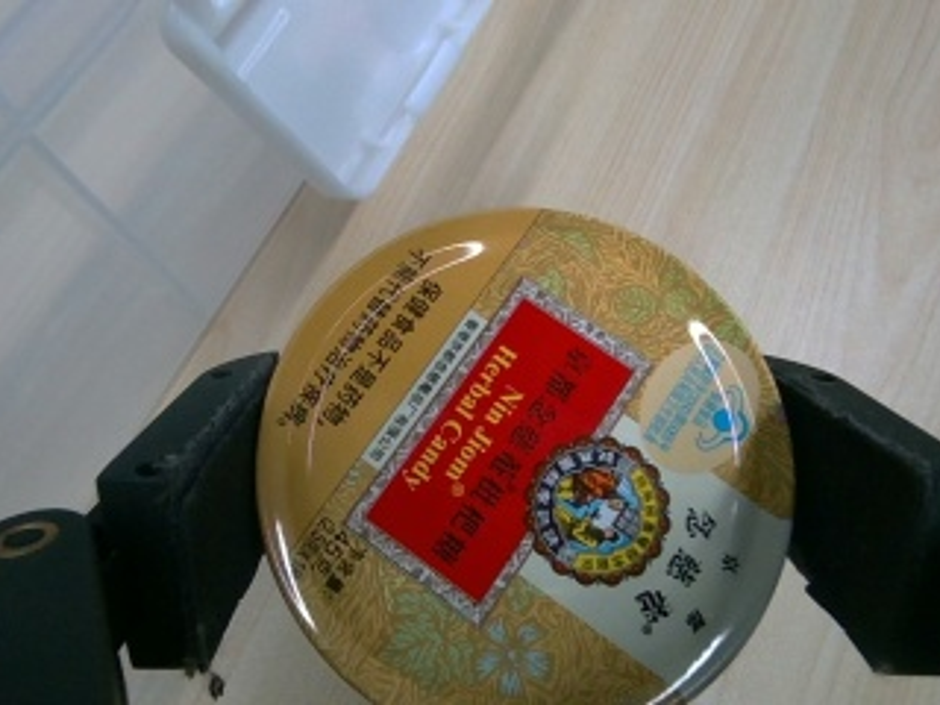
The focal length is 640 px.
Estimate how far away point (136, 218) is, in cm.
18.8
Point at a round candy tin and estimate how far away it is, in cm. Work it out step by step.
Location: (527, 462)
Opposite edges: (259, 456), (788, 456)
Span in the image = 788 - 259 = 529 px
Real span ≈ 6.5 cm
Depth = focal length * real span / span in the image = 640 * 6.5 / 529 = 7.9 cm
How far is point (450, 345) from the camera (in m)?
0.079
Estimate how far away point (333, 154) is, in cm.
12.7
